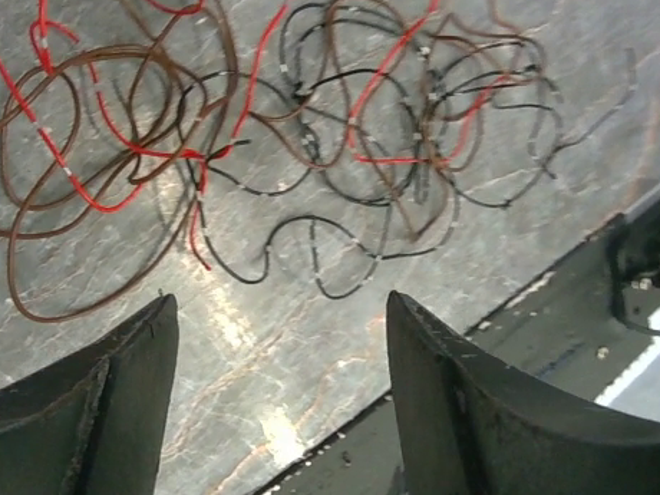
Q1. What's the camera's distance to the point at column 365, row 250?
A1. 25.9 cm

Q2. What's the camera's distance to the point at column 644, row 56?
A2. 37.1 cm

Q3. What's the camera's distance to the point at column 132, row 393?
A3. 10.2 cm

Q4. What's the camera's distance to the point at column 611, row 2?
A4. 34.2 cm

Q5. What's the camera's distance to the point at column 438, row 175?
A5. 28.7 cm

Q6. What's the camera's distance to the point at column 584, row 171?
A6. 35.6 cm

